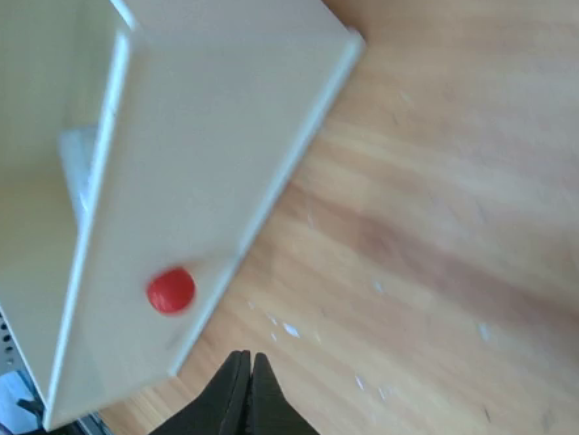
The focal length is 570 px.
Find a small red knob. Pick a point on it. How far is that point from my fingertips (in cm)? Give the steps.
Where the fingertips would meet: at (248, 363), depth ≈ 14.9 cm
Small red knob: at (170, 291), depth ≈ 22.1 cm
Ahead = object depth − fingertip depth = 22.1 − 14.9 = 7.2 cm
Right of the fingertips ≈ -3.3 cm
Down from the fingertips ≈ -1.8 cm
Total distance = √(ahead² + right² + down²) = √(7.2² + (-3.3)² + (-1.8)²) = 8.1 cm
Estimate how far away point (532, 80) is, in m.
0.132
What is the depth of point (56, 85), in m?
0.325
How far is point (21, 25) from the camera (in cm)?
28.8
